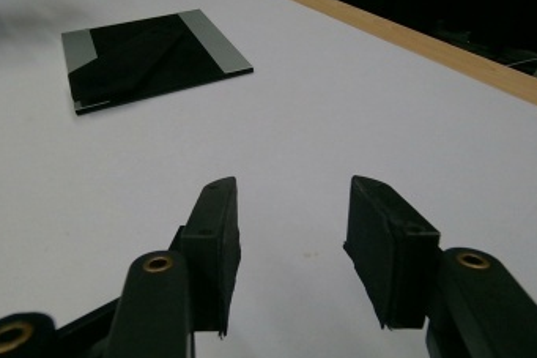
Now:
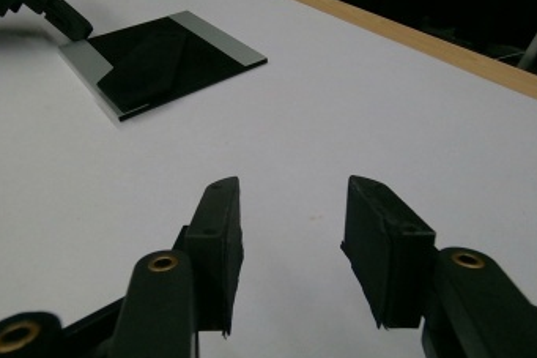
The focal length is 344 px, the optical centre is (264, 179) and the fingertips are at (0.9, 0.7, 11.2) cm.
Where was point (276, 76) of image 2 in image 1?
[264, 82]
